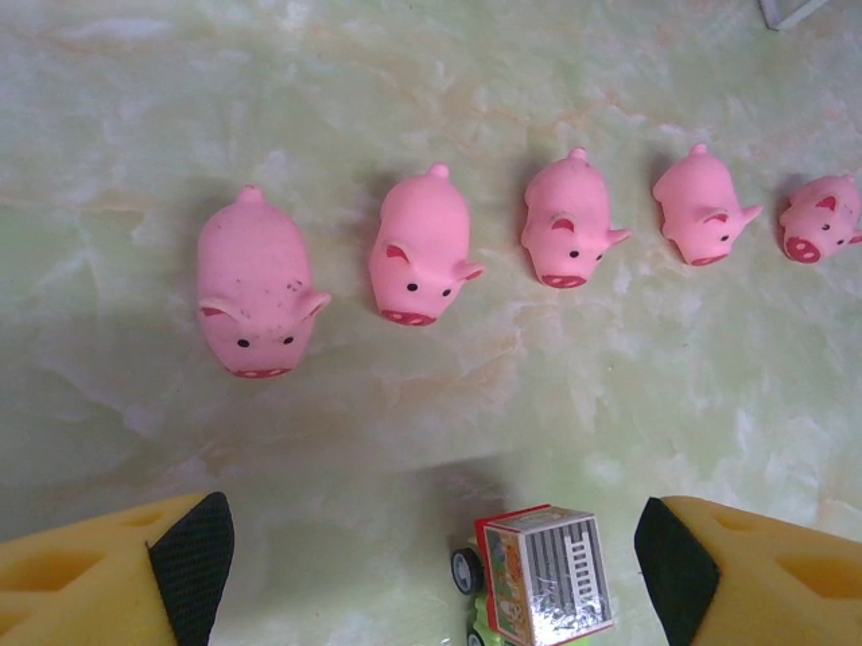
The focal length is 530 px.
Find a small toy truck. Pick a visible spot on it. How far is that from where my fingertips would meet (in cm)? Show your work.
Where the fingertips would meet: at (437, 488), depth ≈ 9.5 cm
Small toy truck: at (531, 568), depth ≈ 13.4 cm
Forward = object depth − fingertip depth = 13.4 − 9.5 = 3.9 cm
Right of the fingertips ≈ 2.4 cm
Down from the fingertips ≈ 3.3 cm
Straight-line distance = √(forward² + right² + down²) = √(3.9² + 2.4² + 3.3²) = 5.6 cm
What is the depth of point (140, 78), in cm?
16.1
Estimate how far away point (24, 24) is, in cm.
15.2
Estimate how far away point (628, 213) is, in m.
0.231
